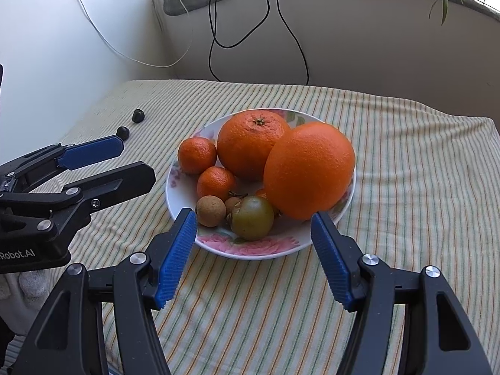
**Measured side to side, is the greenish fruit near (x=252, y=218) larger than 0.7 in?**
Yes.

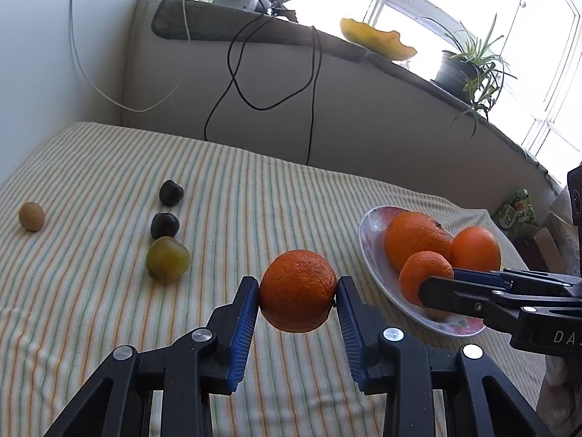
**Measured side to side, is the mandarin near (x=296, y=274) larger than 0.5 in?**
Yes.

